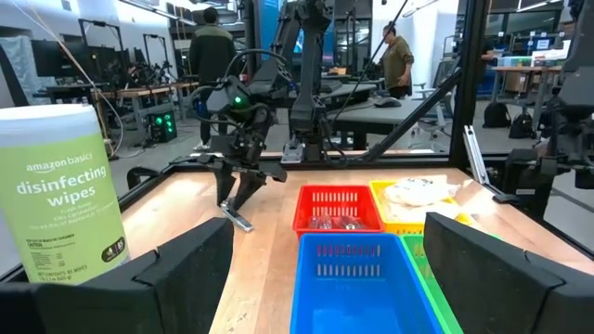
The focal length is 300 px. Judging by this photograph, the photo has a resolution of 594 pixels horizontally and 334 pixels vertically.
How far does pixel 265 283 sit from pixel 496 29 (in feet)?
18.13

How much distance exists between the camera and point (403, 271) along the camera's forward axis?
313 millimetres

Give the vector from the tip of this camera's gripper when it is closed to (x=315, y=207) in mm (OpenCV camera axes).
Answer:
(17, 45, 408)

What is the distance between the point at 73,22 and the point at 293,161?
450.8 cm

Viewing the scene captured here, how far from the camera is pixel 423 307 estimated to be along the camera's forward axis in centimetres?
25.5

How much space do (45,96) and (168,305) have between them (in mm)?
4550

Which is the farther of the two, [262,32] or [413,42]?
[413,42]

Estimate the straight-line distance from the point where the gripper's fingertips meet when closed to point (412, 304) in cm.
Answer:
22.0

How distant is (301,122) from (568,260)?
519 millimetres

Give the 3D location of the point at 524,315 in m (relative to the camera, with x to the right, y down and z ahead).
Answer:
(0.048, 0.031, 0.064)

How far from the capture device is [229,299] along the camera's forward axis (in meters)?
0.35

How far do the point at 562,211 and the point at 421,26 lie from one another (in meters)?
2.81

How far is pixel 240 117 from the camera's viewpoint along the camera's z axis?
533 millimetres

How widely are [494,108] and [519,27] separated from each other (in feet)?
5.99

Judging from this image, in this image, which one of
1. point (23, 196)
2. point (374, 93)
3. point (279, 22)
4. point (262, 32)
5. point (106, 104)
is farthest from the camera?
point (106, 104)

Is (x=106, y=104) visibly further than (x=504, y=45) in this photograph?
No

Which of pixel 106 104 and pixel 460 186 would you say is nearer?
pixel 460 186

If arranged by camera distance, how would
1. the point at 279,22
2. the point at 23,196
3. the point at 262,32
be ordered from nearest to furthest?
the point at 23,196 < the point at 279,22 < the point at 262,32

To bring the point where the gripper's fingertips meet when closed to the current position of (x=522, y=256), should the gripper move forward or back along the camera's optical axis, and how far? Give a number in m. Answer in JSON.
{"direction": "back", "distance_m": 0.038}

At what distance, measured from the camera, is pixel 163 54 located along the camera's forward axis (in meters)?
4.77

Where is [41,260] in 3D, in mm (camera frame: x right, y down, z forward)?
(-293, 102, 337)

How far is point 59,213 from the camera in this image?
32.5 cm

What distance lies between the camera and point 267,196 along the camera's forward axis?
0.63 meters

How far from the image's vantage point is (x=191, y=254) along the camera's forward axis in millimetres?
74

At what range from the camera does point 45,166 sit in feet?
1.00

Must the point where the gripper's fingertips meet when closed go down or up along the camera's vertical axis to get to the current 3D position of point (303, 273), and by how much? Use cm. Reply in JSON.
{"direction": "down", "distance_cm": 8.9}

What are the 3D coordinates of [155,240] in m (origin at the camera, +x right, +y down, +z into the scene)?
(-0.230, 0.113, 0.478)
